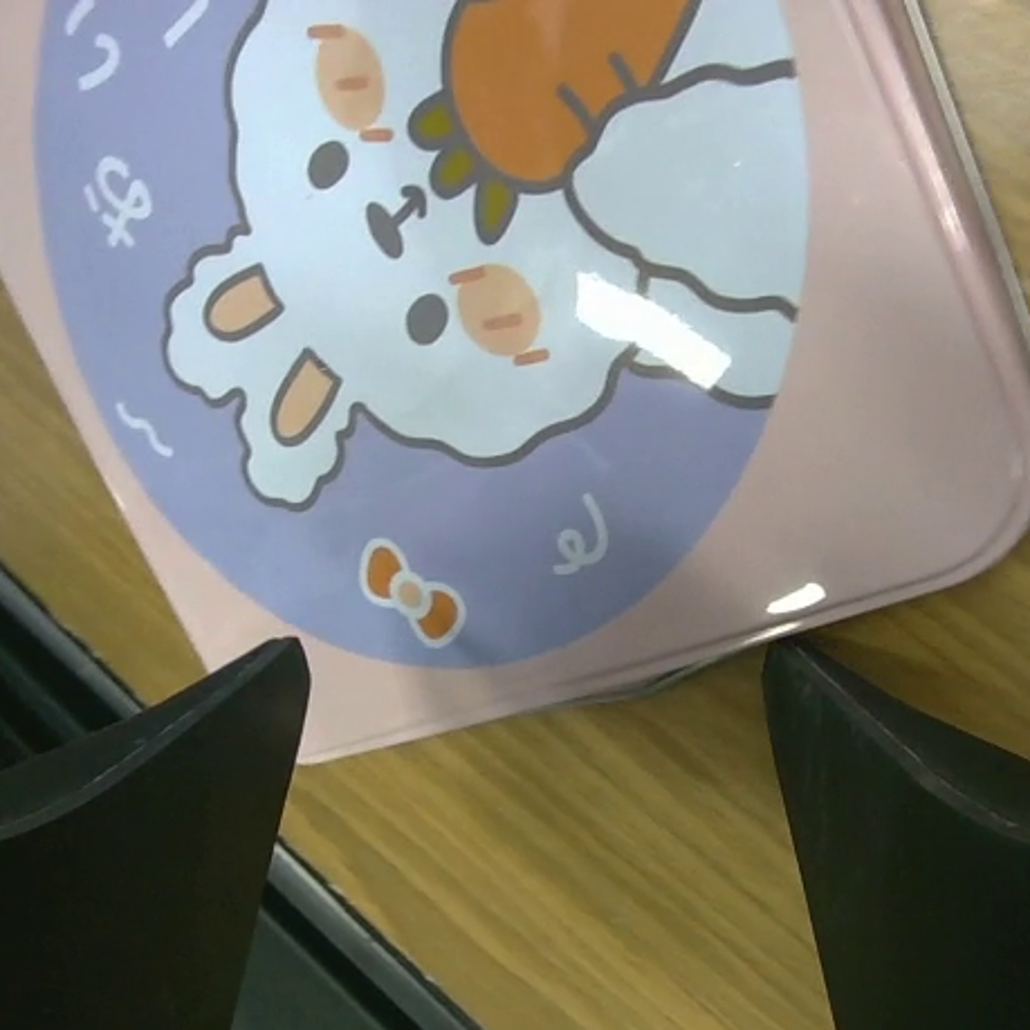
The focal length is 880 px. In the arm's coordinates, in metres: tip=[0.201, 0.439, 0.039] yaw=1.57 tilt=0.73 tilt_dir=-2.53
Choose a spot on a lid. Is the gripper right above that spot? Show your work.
Lid: pixel (528, 353)
Where the gripper would land: (565, 633)
Gap right in the picture ≈ -0.005 m
Gap up in the picture ≈ 0.050 m
Picture right, in the arm's axes = (cos(yaw), sin(yaw)) = (cos(1.57), sin(1.57)) = (0.001, 1.000)
Picture up, in the arm's axes = (-sin(yaw), cos(yaw)) = (-1.000, 0.001)
Move = gap right × picture right + gap up × picture up = -0.005 × (0.001, 1.000) + 0.050 × (-1.000, 0.001) = (-0.050, -0.005) m
Goal = tip + move = (0.201, 0.439) + (-0.050, -0.005) = (0.151, 0.434) m
Distance to move = √((-0.050)² + (-0.005)²) = 0.050 m
Lined up (within 0.02 m)? 0.050 ≥ 0.02, so no
